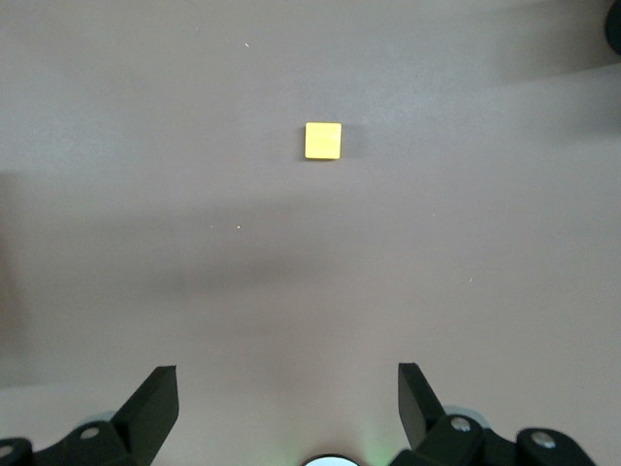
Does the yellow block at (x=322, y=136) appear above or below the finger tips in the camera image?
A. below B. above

B

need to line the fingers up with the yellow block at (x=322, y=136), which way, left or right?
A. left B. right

B

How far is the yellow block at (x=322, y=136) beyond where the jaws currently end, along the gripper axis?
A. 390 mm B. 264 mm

A

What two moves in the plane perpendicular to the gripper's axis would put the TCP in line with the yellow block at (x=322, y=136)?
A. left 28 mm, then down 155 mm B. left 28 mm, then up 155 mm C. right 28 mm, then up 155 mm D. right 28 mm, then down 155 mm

C

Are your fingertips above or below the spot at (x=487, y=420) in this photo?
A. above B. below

A

